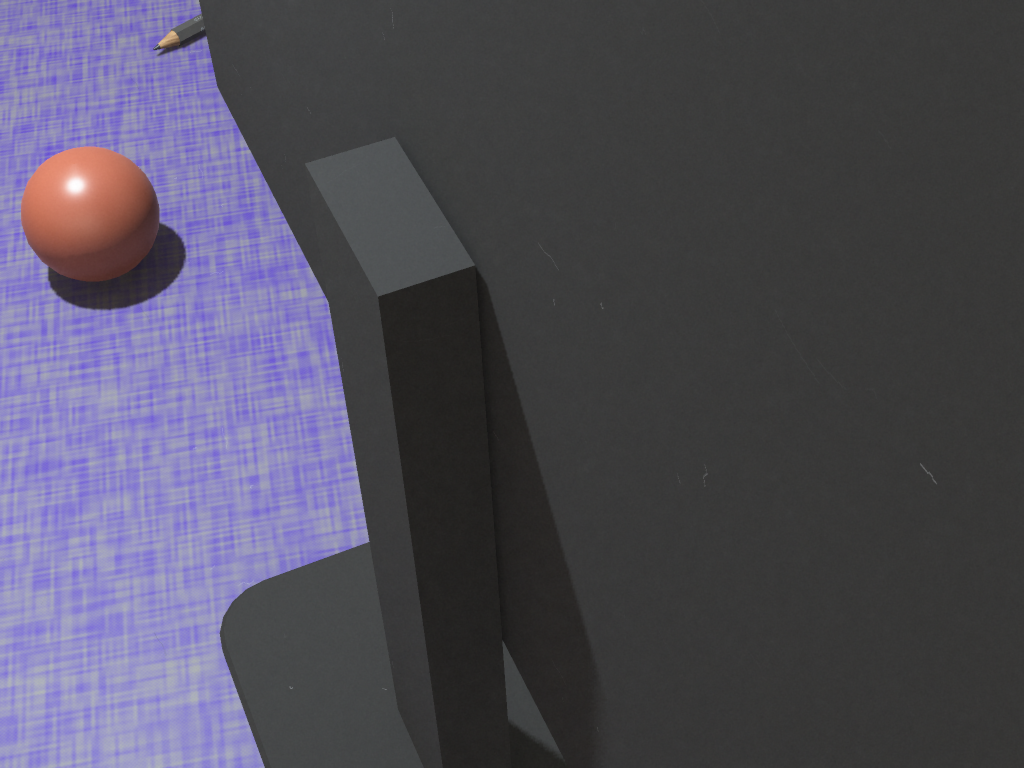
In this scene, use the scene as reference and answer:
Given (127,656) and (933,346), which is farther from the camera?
(127,656)

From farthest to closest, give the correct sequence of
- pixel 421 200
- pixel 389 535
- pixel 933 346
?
pixel 389 535
pixel 421 200
pixel 933 346

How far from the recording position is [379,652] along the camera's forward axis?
2.025ft

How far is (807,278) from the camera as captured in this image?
21.3 centimetres

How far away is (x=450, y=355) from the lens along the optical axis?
391 mm

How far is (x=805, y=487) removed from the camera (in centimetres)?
23.7

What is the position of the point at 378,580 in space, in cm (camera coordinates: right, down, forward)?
(-4.6, 6.7, 53.1)

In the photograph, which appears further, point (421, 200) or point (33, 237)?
point (33, 237)

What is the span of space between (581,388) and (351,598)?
0.329 m

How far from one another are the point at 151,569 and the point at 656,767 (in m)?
0.346

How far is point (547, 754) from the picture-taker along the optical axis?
1.916 ft

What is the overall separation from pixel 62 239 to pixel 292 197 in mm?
185

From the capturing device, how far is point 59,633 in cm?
64.1

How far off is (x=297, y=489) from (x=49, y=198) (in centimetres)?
19.1

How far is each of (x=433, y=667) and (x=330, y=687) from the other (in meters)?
0.133

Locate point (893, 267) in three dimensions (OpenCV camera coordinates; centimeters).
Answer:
(4.7, -1.4, 19.1)

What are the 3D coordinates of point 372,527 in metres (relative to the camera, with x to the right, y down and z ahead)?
(-0.045, 0.047, 0.502)

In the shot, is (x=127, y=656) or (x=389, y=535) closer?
(x=389, y=535)

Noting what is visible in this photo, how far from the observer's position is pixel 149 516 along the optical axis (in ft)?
2.235

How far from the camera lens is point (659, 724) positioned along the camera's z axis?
0.357 meters

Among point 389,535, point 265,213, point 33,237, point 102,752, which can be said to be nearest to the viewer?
point 389,535

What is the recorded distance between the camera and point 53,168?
74.5cm
